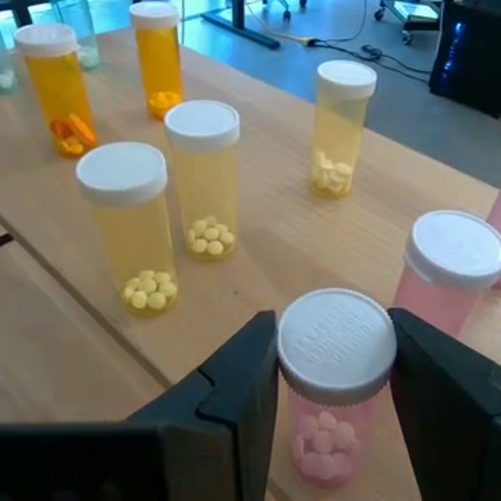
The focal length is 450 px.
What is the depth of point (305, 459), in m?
0.12
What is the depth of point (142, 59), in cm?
25.9
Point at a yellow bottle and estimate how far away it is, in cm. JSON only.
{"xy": [45, 41], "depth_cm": 20.2}
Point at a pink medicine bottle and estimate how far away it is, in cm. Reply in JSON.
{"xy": [457, 249], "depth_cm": 12.1}
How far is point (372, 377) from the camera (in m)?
0.09
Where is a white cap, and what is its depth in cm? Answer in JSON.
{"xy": [336, 340], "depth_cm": 9.6}
